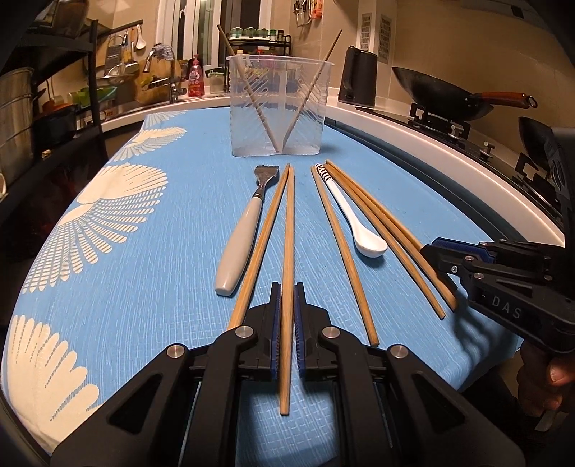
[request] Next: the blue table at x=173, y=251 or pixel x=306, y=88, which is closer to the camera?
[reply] The blue table at x=173, y=251
